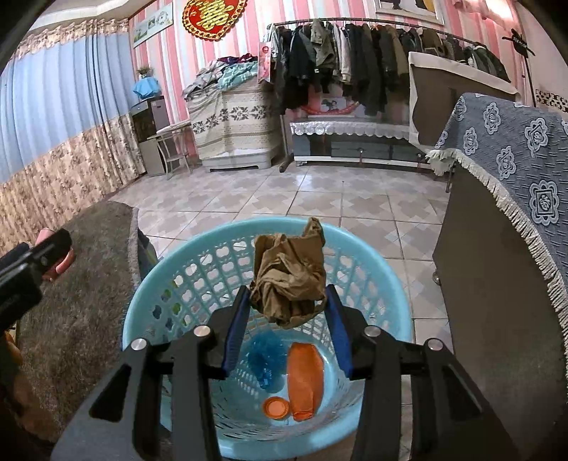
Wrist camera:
How far into the scene is the basket seen at column 149, row 319, counting from the camera? Round it. Answer: 17 centimetres.
Tell me the distance from the viewpoint to the floor tiles seen at column 284, row 199. Round it. Answer: 139 centimetres.
Estimate the true distance between the floor tiles seen at column 284, row 199 and pixel column 300, row 89. Round it. Answer: 102 centimetres.
Which object, pixel column 300, row 89 or pixel column 131, row 133, has more distance to the camera? Answer: Pixel column 131, row 133.
So how far away from us is pixel column 335, row 314 in this picture? Round it. Answer: 9 centimetres.
Estimate the distance between the camera and pixel column 414, row 106. Round it. Answer: 108 centimetres.
Next, the distance between the basket seen at column 149, row 319 and pixel column 414, row 106. Round it. Answer: 163 centimetres.
What depth does the camera see pixel column 112, row 168 at? Round it. Answer: 201 centimetres.
